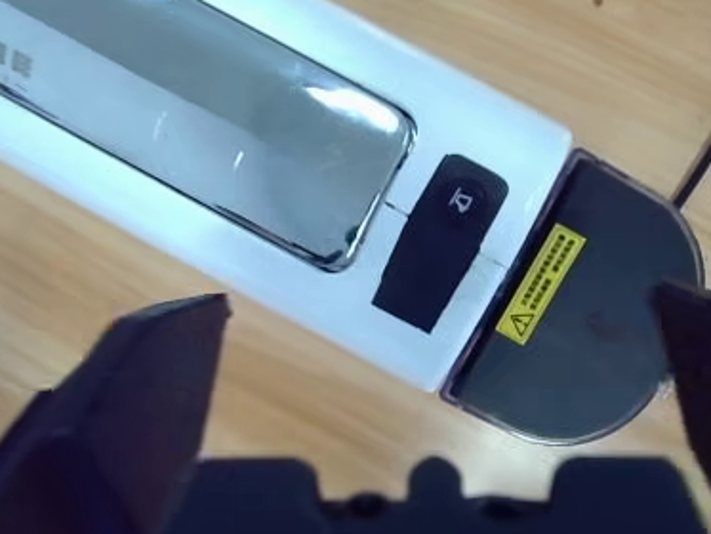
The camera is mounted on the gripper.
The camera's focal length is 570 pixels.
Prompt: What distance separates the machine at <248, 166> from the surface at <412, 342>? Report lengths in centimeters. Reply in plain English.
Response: About 6.8 centimeters.

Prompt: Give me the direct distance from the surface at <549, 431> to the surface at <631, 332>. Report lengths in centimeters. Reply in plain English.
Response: roughly 4.8 centimeters

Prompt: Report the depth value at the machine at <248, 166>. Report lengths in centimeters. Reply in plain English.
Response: I'd say 16.6 centimeters.

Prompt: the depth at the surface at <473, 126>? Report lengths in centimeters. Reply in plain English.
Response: That's 16.1 centimeters.

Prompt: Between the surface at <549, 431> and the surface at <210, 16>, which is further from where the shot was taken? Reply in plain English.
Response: The more distant is the surface at <549, 431>.

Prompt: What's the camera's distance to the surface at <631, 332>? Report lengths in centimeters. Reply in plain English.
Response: I'd say 19.4 centimeters.

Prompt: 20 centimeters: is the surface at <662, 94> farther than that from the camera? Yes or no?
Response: yes

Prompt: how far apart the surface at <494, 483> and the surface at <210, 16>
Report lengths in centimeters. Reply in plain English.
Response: roughly 31.9 centimeters

